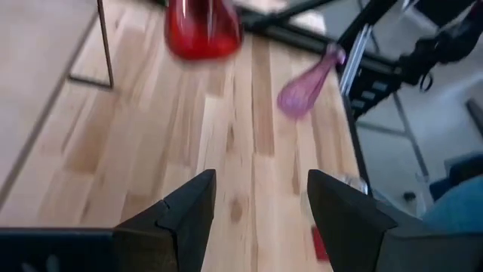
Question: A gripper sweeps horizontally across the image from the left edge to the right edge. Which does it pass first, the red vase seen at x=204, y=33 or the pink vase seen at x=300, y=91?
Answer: the red vase

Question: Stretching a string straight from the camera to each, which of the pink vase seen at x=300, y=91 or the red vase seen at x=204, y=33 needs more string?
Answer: the pink vase

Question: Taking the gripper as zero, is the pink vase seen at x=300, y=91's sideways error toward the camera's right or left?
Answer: right

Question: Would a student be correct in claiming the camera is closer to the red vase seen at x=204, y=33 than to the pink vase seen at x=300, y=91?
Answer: yes

